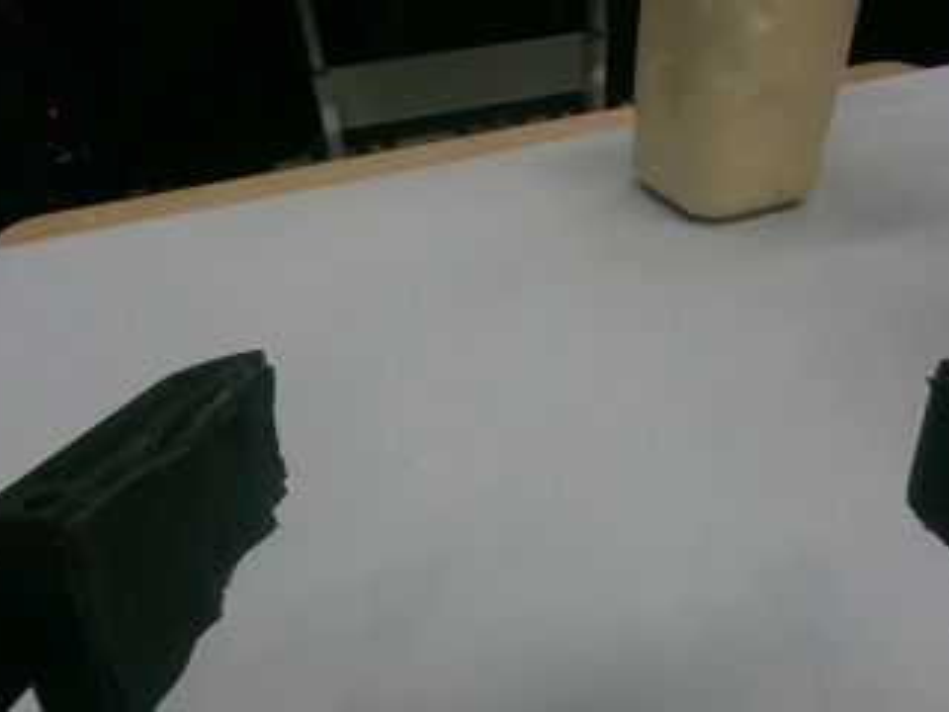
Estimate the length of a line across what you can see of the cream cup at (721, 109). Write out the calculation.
Real span ≈ 9.8 cm
Edges: (636, 109), (834, 109)
Span in the image = 834 − 636 = 198 px
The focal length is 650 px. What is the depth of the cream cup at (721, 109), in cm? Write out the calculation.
Depth = focal length × real span ÷ span in the image = 650 × 9.8 ÷ 198 = 32.2 cm
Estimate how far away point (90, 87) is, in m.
1.462
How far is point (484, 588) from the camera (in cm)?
17.4
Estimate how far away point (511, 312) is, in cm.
27.9
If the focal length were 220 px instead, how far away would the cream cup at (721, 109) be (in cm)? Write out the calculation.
Depth = focal length × real span ÷ span in the image = 220 × 9.8 ÷ 198 = 10.9 cm
